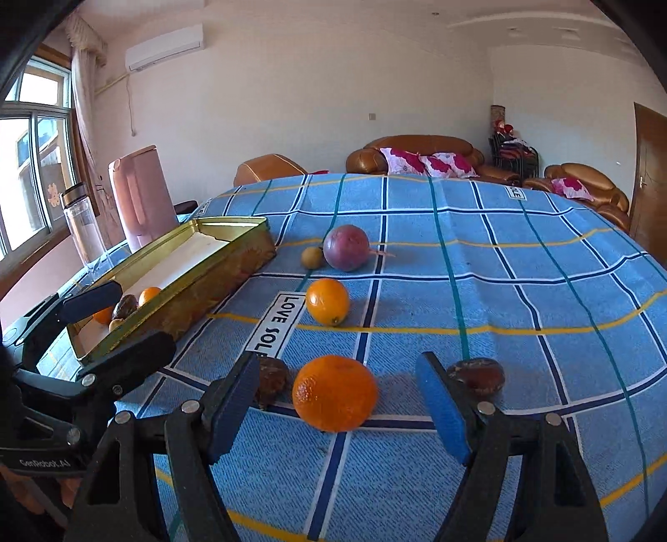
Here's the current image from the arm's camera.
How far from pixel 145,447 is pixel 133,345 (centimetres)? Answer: The segment joining pixel 133,345 and pixel 145,447 has a length of 4.4 cm.
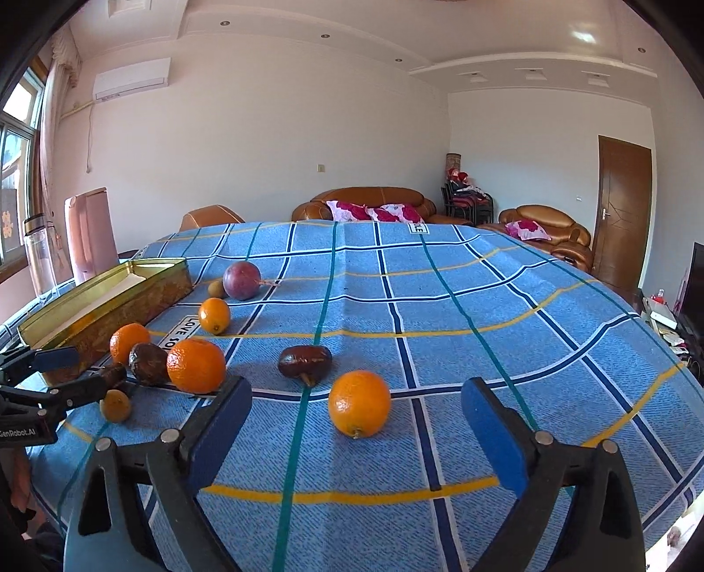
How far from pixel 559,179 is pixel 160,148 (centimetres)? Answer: The segment joining pixel 160,148 and pixel 559,179 has a length of 476.6 cm.
